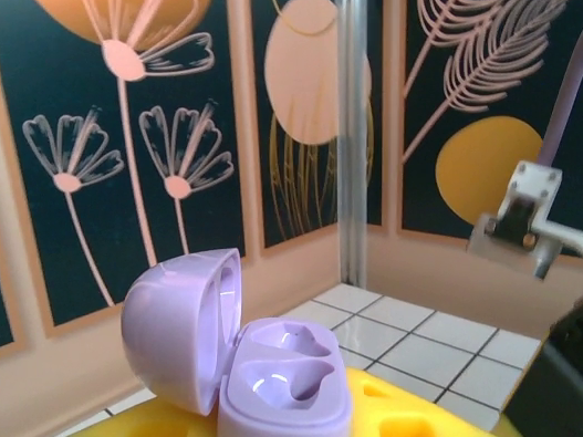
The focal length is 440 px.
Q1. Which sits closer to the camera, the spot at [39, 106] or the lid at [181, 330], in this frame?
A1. lid at [181, 330]

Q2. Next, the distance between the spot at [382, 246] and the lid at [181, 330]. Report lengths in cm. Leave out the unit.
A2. 84.6

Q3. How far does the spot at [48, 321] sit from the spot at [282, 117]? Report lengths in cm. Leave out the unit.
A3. 46.4

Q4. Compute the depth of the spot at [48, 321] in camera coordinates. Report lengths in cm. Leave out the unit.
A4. 49.1

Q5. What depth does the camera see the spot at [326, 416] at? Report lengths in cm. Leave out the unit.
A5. 5.9

